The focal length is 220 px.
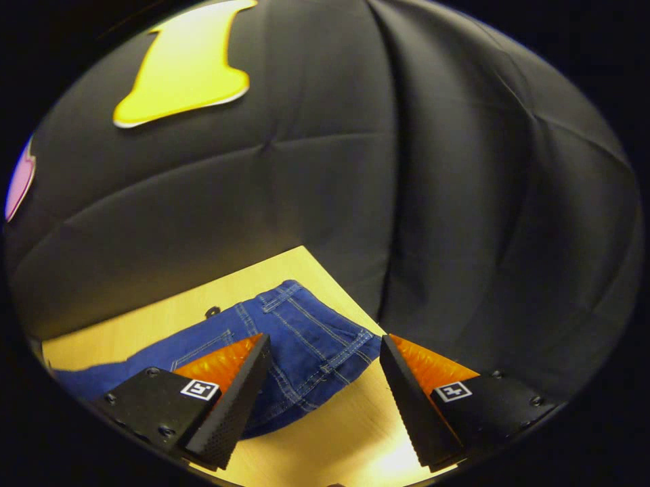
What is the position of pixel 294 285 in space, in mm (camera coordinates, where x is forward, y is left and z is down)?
(266, 39, 59)

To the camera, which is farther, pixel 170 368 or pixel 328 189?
pixel 328 189

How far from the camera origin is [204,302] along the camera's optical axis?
0.299 m

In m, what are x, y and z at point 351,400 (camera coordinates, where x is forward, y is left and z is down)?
(0.161, -0.028, 0.176)

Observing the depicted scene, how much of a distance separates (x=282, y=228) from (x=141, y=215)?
0.227 meters

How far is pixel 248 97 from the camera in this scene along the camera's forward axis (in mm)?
192

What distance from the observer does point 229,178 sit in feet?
0.836

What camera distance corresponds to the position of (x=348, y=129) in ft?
0.960

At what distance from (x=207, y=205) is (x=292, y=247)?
177mm

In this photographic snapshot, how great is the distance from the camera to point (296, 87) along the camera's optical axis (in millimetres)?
211

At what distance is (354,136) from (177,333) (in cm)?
41.6

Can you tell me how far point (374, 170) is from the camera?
373 millimetres

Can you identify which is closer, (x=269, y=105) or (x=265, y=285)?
(x=269, y=105)

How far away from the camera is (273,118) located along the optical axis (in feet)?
0.752

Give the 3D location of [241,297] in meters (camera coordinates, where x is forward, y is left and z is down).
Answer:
(0.303, 0.127, 0.094)

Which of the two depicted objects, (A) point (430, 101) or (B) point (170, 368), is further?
(A) point (430, 101)

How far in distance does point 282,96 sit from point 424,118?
259 millimetres

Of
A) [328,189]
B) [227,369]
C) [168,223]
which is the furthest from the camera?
[328,189]

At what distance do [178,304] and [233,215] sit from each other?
0.204 meters

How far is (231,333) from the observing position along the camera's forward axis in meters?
0.215

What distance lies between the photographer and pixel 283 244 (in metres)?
0.377

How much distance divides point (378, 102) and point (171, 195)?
1.146 feet

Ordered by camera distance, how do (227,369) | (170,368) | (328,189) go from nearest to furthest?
(227,369) → (170,368) → (328,189)
